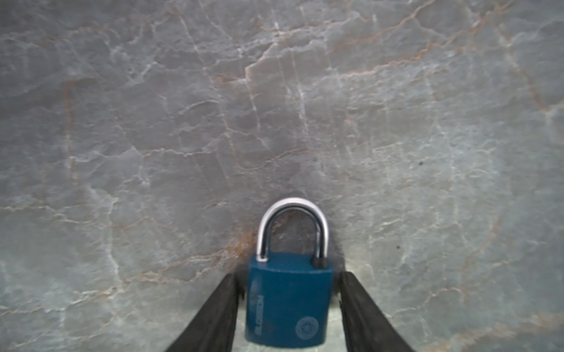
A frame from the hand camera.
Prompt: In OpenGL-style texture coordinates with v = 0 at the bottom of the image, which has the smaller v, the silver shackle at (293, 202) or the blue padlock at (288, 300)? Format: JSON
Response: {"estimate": "the blue padlock"}

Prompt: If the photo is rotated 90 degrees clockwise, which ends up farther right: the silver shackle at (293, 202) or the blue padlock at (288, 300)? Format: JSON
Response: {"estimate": "the silver shackle"}

